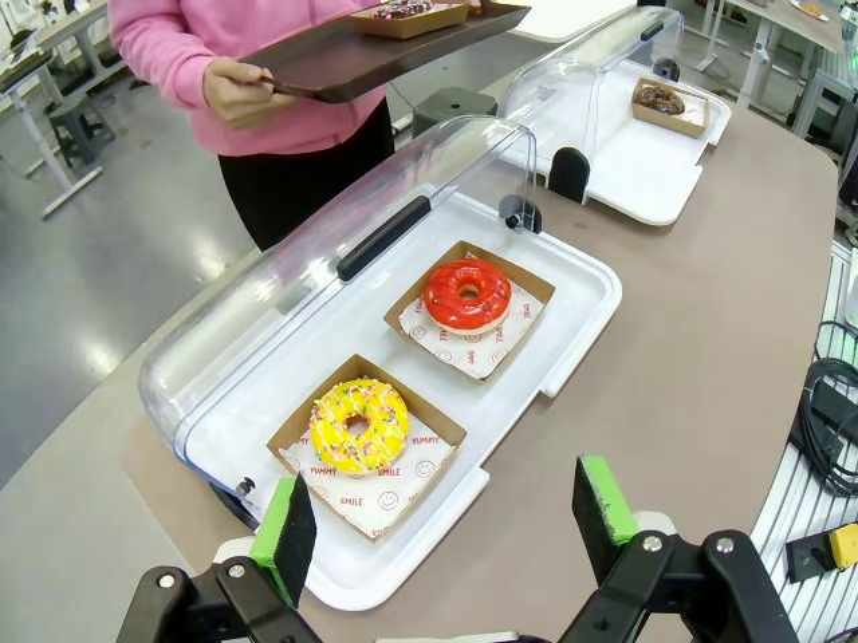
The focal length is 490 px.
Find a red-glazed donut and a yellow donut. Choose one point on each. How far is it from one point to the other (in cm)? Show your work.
Red-glazed donut: pixel (465, 294), depth ≈ 52.4 cm
Yellow donut: pixel (370, 401), depth ≈ 44.5 cm
Difference across the image ≈ 14.1 cm
Depth difference = 52.4 - 44.5 = 7.9 cm
Straight-line distance = √(difference across the image² + depth difference²) = √(14.1² + 7.9²) = 16.2 cm
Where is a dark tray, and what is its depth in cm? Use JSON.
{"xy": [331, 63], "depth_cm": 51.2}
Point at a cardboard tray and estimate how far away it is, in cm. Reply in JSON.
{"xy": [431, 23], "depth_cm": 55.9}
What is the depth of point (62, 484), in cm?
131.5
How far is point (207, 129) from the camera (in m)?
0.67
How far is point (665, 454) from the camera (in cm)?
43.3
